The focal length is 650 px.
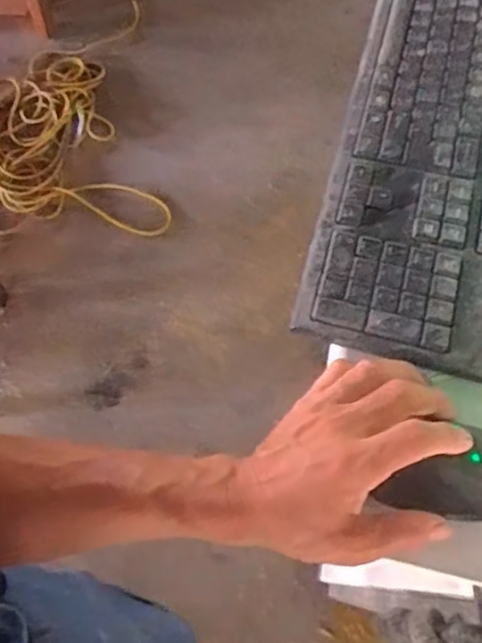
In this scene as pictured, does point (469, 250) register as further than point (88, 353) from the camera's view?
No

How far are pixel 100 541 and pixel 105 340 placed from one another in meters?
1.169

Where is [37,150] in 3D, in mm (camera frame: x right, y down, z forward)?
(-574, -484, 1761)

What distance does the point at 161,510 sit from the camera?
430mm

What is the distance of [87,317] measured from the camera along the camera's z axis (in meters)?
1.611

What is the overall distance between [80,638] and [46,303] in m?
1.193

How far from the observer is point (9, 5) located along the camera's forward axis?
1.921 metres

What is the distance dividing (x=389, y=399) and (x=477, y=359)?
0.080 meters

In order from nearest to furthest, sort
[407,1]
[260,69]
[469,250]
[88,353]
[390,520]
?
[390,520] → [469,250] → [407,1] → [88,353] → [260,69]

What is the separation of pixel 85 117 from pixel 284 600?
1344 millimetres

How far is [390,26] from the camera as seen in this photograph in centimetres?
57.8

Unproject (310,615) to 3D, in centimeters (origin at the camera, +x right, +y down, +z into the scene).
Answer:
(13.6, 59.0, 140.1)

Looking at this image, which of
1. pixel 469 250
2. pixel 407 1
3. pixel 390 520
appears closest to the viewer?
pixel 390 520

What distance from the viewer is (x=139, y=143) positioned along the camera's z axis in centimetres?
184.8

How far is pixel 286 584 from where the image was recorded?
55.83 inches

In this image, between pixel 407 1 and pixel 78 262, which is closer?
pixel 407 1

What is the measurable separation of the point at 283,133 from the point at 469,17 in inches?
54.38

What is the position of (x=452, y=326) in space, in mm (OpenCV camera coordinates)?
(147, 2, 467)

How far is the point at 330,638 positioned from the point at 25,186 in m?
1.303

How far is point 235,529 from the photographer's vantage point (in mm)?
424

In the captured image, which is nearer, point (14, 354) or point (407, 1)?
point (407, 1)

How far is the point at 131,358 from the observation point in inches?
61.53

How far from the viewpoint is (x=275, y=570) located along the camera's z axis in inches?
55.91
